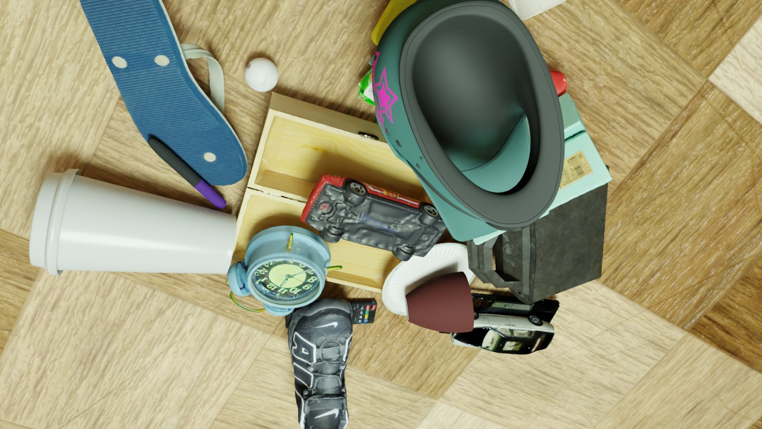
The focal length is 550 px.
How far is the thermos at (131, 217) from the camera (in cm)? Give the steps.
Opposite edges: (30, 225), (236, 224)
Real size across the line of sight ≈ 26.1 cm
Apparent size = √((236 - 30)² + (225 - 224)²) = 206 px
Distance from the camera = focal length · real size / apparent size = 550 · 26.1 / 206 = 69.7 cm
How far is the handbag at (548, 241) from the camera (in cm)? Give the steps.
Opposite edges: (470, 269), (606, 211)
Real size across the line of sight ≈ 21.2 cm
Apparent size = √((606 - 470)² + (269 - 211)²) = 148 px
Distance from the camera = focal length · real size / apparent size = 550 · 21.2 / 148 = 78.8 cm
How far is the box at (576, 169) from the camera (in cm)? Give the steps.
Opposite edges: (472, 240), (608, 169)
Real size across the line of sight ≈ 19.5 cm
Apparent size = √((608 - 472)² + (240 - 169)²) = 153 px
Distance from the camera = focal length · real size / apparent size = 550 · 19.5 / 153 = 70.1 cm
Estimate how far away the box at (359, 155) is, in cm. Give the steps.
Opposite edges: (256, 153), (427, 200)
Real size across the line of sight ≈ 24.2 cm
Apparent size = √((427 - 256)² + (200 - 153)²) = 177 px
Distance from the camera = focal length · real size / apparent size = 550 · 24.2 / 177 = 75.2 cm
